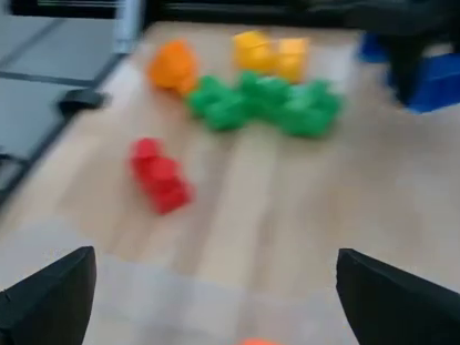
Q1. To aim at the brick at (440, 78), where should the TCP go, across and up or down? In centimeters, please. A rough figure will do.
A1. 21 cm right / 5 cm up

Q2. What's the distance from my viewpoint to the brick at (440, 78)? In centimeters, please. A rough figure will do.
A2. about 31 cm

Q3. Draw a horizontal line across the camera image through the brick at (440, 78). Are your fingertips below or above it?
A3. below

